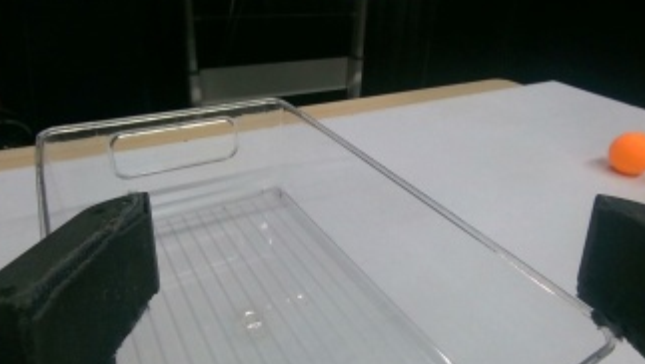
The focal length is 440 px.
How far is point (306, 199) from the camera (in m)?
0.332
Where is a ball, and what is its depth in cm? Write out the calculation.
Location: (632, 153)
Endpoints: (633, 131), (633, 177)
Span in the image = 177 - 131 = 46 px
Physical span ≈ 4.4 cm
Distance from the camera = focal length × physical span / span in the image = 440 × 4.4 / 46 = 42.1 cm
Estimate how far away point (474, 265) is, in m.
0.192
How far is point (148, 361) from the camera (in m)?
0.213
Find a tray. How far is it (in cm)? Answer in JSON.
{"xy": [306, 241], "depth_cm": 30.4}
